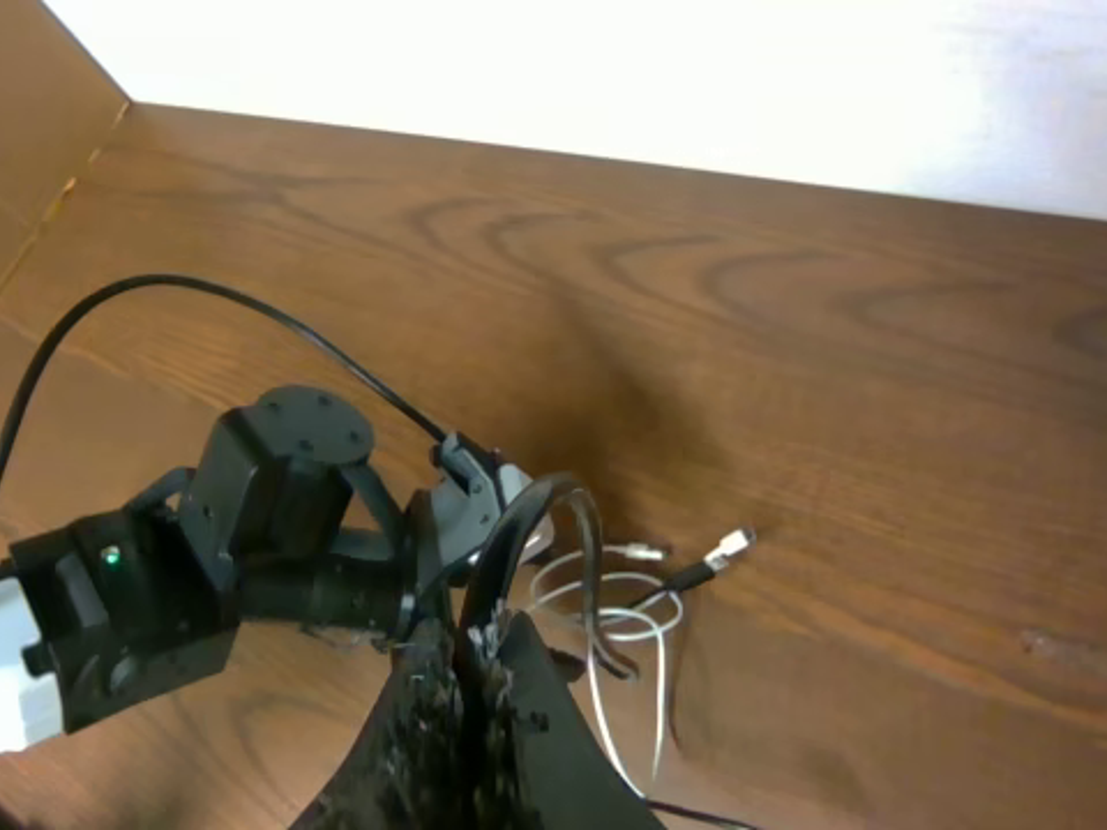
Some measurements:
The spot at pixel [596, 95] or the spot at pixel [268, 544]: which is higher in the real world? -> The spot at pixel [268, 544]
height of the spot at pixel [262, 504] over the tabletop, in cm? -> 27.2 cm
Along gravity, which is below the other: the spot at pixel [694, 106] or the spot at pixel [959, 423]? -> The spot at pixel [959, 423]
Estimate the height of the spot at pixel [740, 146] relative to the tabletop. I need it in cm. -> 3.1 cm
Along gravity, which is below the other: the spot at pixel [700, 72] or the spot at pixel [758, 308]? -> The spot at pixel [758, 308]
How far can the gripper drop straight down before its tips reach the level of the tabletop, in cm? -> 44.9 cm
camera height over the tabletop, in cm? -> 54.4 cm
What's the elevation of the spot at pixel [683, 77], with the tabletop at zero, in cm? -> 9.8 cm
